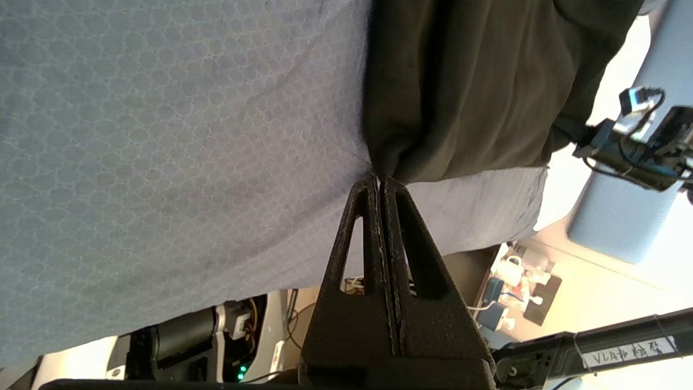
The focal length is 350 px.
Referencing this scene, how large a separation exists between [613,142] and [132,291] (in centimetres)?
66.3

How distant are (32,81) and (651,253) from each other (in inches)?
69.48

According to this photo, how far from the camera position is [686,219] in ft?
4.12

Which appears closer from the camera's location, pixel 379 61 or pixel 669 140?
pixel 379 61

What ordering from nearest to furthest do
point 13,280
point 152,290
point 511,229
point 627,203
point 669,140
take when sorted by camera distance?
point 13,280, point 152,290, point 669,140, point 511,229, point 627,203

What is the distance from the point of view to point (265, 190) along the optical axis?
0.696 ft

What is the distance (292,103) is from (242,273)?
0.12 metres

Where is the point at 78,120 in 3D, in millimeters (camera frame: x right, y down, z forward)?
(-100, -30, 129)

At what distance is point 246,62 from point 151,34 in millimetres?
44

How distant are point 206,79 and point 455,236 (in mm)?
516

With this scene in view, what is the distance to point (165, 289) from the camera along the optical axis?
19.6cm

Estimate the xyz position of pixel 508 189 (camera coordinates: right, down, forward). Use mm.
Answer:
(341, -22, 734)

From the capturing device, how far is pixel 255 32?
0.17m

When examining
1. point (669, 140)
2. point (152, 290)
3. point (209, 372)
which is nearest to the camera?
point (152, 290)

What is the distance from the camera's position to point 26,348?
0.17 meters

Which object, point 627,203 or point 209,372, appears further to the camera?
point 627,203

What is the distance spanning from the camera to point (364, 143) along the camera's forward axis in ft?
0.89

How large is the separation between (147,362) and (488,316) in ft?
4.02

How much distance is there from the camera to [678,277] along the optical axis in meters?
1.29

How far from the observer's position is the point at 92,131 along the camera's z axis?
13.4 centimetres

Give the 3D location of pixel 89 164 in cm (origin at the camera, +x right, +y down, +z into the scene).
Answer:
(-10.3, -1.4, 13.8)

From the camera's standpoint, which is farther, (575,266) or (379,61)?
(575,266)

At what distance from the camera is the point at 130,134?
0.474 feet
